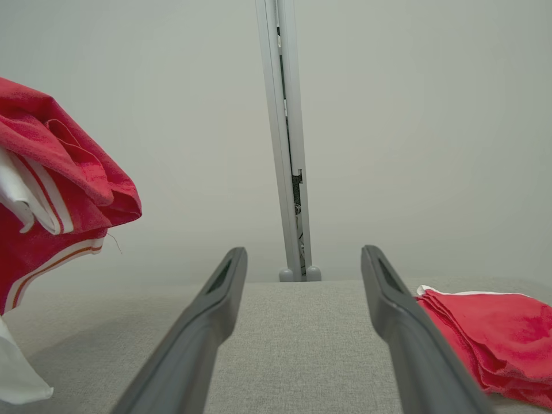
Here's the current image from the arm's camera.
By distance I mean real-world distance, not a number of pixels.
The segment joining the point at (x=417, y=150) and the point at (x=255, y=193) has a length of 382 millimetres.
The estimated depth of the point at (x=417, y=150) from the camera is 601 millimetres.
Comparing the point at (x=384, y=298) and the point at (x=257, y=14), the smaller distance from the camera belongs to the point at (x=384, y=298).
